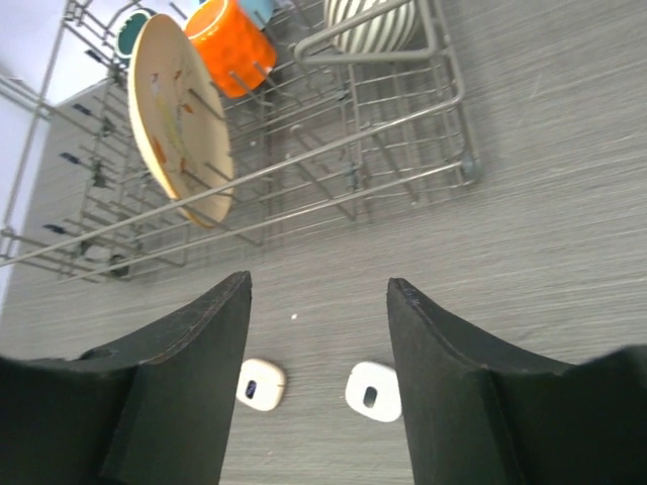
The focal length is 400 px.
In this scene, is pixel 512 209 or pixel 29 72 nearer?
pixel 512 209

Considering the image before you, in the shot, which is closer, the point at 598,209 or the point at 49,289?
the point at 598,209

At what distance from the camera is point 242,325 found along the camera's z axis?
136 mm

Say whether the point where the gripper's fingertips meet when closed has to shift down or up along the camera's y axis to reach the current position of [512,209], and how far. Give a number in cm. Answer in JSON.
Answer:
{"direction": "up", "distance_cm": 4.7}

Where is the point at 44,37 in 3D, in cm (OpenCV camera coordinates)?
(-52.3, -38.1, 73.2)

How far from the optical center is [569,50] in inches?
15.09

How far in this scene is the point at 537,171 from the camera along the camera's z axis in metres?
0.360

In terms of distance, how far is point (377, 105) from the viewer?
1.501ft

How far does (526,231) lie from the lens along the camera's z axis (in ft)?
1.142

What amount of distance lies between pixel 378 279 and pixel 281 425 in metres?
0.173

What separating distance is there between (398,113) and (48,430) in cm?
44.4

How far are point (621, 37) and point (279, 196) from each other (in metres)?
0.376

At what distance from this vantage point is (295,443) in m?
0.376

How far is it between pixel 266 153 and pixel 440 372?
1.515ft

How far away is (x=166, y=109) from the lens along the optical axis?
0.372 m

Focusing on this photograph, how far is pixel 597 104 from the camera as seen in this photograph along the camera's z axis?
1.168 feet

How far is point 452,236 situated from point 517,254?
5.8cm

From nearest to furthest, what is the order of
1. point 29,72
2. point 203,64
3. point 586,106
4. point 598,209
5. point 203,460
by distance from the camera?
1. point 203,460
2. point 598,209
3. point 586,106
4. point 203,64
5. point 29,72

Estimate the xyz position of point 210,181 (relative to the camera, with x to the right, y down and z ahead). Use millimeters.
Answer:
(-125, -66, 433)

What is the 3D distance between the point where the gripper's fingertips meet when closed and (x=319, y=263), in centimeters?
27.9

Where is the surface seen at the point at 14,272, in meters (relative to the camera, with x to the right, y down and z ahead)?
(-0.547, 0.053, 0.689)

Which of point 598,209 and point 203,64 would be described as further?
point 203,64

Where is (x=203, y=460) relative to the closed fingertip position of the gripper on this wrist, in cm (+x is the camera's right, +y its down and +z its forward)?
(-2.7, 3.5, -5.4)

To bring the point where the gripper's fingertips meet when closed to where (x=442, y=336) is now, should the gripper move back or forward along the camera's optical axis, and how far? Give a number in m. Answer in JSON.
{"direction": "back", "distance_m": 0.062}

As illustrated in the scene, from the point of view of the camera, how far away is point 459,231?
0.374 metres

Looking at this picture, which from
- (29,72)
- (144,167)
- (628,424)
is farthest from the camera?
(29,72)

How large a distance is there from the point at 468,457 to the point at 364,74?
0.472 meters
